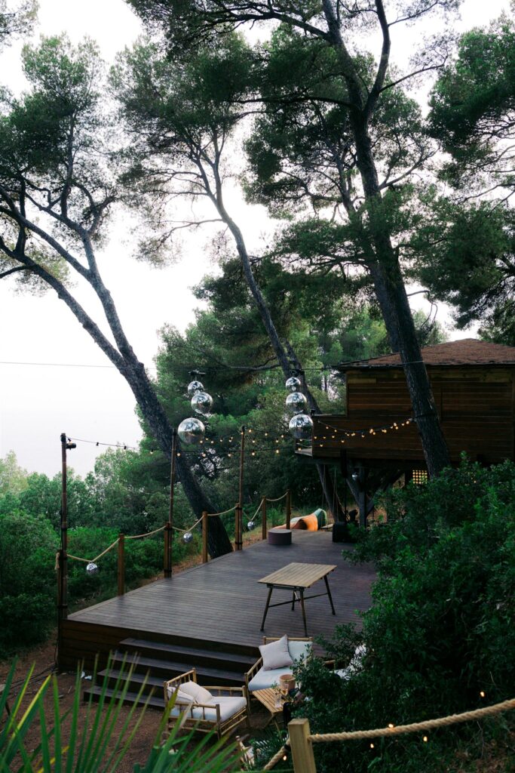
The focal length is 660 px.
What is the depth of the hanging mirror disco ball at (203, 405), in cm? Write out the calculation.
Endpoints: (202, 391), (202, 415)
Real size ≈ 30.2 cm
Apparent size = 415 - 391 = 24 px
Distance from the camera = focal length * real size / apparent size = 660 * 30.2 / 24 = 830.5 cm
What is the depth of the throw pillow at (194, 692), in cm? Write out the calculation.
Endpoints: (182, 683), (211, 702)
Real size ≈ 34.2 cm
Apparent size = sqrt((211 - 182)^2 + (702 - 683)^2) = 35 px
Distance from the camera = focal length * real size / apparent size = 660 * 34.2 / 35 = 644.9 cm
